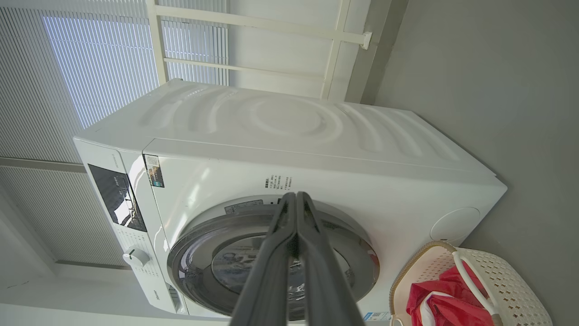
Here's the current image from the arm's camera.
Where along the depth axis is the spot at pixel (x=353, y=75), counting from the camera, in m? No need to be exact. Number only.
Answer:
1.25
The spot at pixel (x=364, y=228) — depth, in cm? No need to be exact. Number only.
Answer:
48
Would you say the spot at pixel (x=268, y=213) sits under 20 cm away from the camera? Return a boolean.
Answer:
False
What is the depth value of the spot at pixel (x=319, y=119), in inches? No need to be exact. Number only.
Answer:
24
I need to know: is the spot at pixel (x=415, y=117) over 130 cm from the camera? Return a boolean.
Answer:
False
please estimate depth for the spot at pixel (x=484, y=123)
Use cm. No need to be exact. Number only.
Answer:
52
